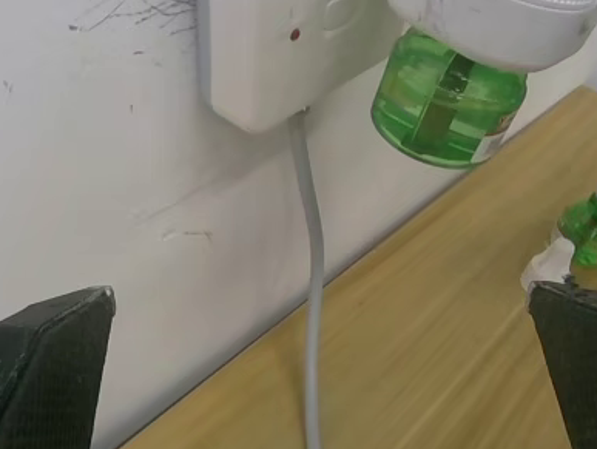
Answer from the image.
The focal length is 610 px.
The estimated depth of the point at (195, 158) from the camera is 239 mm.
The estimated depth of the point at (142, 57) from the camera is 196 mm.
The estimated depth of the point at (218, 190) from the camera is 262 mm.
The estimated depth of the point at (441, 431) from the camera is 328 mm.
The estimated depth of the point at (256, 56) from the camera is 176 mm.
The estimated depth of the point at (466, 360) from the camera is 365 mm.
